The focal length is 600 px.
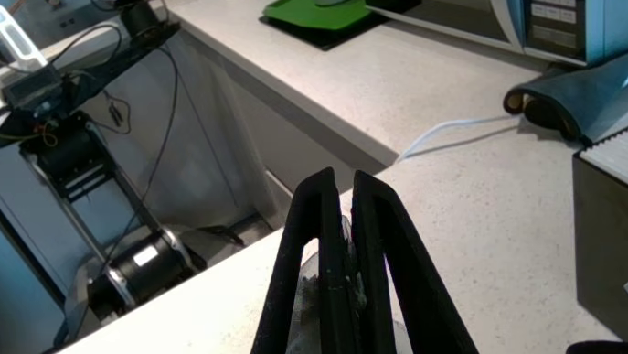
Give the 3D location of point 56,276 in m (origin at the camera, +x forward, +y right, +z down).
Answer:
(1.817, -0.800, 0.311)

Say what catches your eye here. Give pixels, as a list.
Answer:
- tea bag (306, 316)

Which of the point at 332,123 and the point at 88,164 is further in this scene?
the point at 88,164

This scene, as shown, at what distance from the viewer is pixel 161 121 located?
168.8 centimetres

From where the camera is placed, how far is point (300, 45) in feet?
3.577

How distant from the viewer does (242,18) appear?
1.298 metres

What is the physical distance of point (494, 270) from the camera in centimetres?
54.9

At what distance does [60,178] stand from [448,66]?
954 mm

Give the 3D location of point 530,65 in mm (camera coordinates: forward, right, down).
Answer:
(805, 284, -144)

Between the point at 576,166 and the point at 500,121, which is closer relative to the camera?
the point at 576,166

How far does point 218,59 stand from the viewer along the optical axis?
142.6 centimetres

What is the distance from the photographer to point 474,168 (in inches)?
26.42

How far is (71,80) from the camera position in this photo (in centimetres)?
133.3

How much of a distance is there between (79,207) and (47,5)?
0.675 meters

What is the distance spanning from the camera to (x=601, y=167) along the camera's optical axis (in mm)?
395

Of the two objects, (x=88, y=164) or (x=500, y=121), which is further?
(x=88, y=164)

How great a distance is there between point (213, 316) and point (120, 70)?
38.59 inches

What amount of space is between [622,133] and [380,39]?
63.0 centimetres
